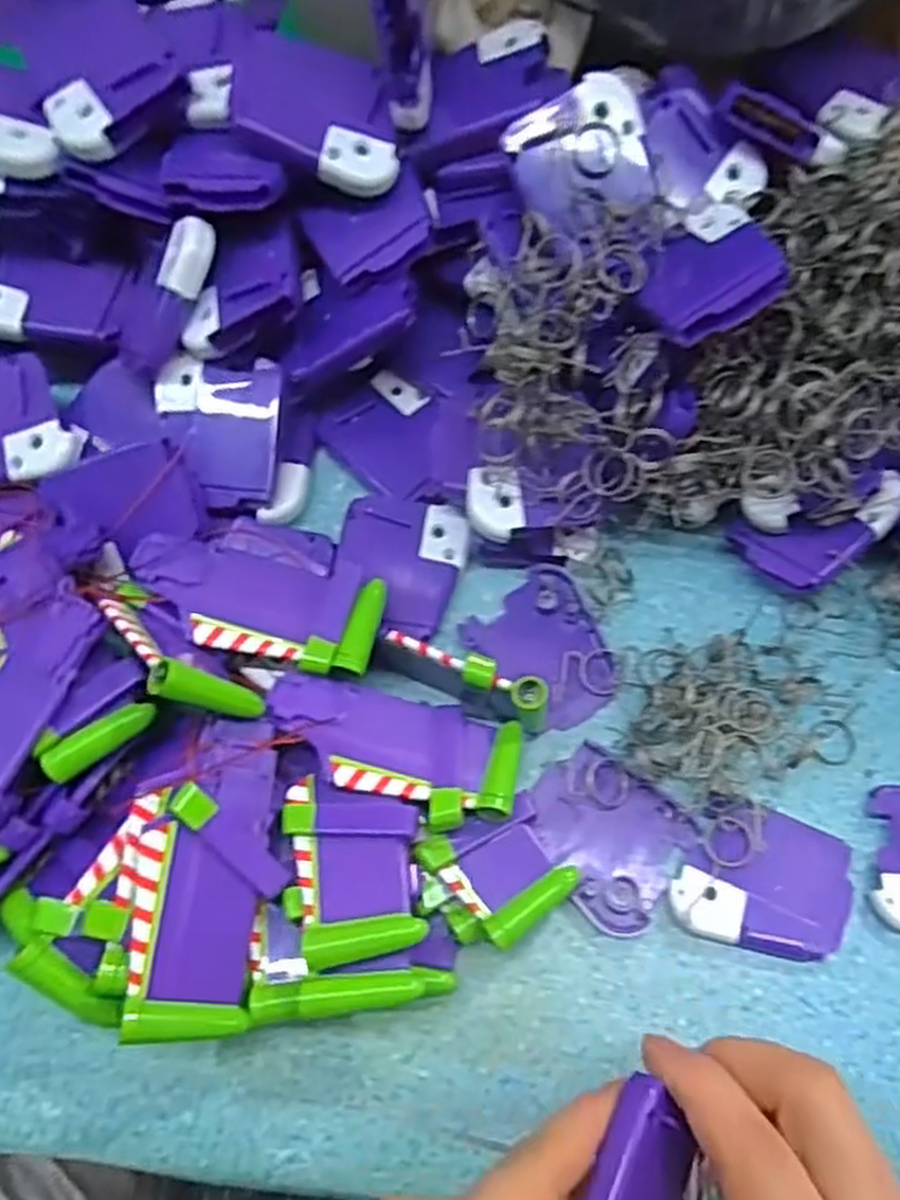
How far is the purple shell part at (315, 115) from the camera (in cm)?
31.3
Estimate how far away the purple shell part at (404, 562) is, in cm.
34.0
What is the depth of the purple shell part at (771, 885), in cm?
30.7
